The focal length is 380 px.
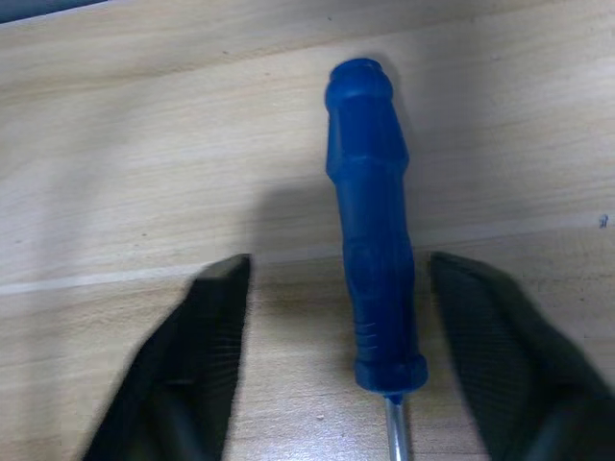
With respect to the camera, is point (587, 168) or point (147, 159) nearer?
point (587, 168)

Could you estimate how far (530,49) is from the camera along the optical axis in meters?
0.113

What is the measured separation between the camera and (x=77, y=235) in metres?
0.127

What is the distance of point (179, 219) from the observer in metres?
0.122

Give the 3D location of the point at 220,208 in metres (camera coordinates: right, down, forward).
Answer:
(-0.027, -0.007, 0.119)

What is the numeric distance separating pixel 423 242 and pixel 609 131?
0.199 feet

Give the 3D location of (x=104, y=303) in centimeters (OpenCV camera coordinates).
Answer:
(-6.6, 2.4, 12.3)

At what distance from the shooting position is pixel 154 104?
0.130 m

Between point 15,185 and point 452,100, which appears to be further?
point 15,185

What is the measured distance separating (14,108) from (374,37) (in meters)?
0.134

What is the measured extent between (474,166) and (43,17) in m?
0.169

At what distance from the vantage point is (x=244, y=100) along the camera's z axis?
12.5cm

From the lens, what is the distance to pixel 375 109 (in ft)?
0.344

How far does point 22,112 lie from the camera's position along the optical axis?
14.0 cm

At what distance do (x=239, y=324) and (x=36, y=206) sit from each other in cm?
9.5

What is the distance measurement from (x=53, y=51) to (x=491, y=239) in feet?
0.553

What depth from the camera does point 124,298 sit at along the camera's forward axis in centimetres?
12.2

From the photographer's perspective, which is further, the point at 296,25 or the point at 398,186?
the point at 296,25

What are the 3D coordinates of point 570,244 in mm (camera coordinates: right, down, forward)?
(73, 3, 104)

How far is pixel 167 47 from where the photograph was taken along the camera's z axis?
134 millimetres

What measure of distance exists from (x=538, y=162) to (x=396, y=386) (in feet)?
0.242
